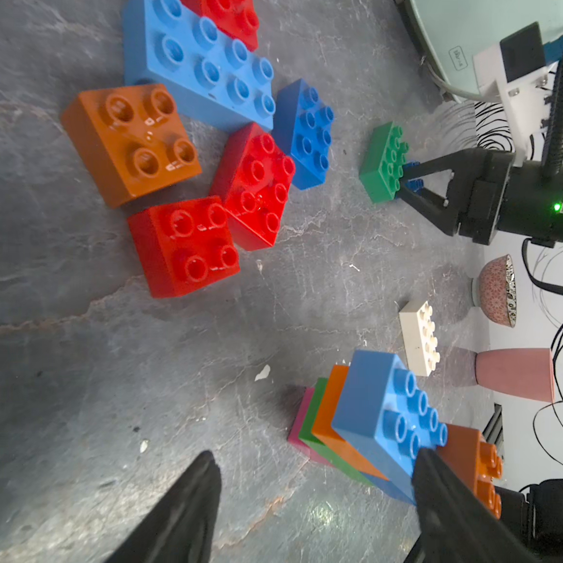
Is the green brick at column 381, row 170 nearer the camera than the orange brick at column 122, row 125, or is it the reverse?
The orange brick is closer.

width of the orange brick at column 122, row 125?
Around 3.6 cm, I'd say.

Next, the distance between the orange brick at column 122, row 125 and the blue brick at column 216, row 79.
About 4.8 cm apart.

